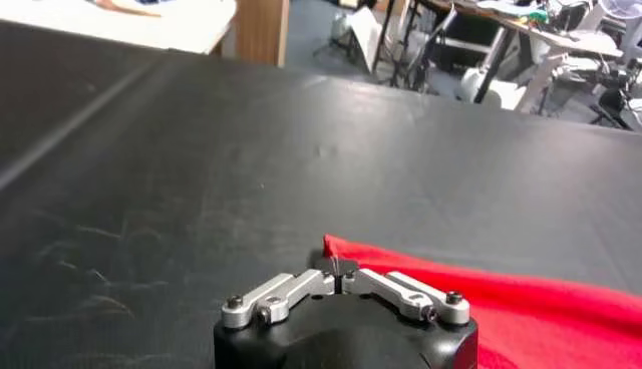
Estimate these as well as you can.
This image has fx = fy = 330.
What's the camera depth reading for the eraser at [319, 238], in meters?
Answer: not in this picture
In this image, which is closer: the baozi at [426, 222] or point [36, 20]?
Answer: no baozi visible
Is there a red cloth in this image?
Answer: yes
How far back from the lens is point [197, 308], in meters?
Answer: approximately 0.19 meters
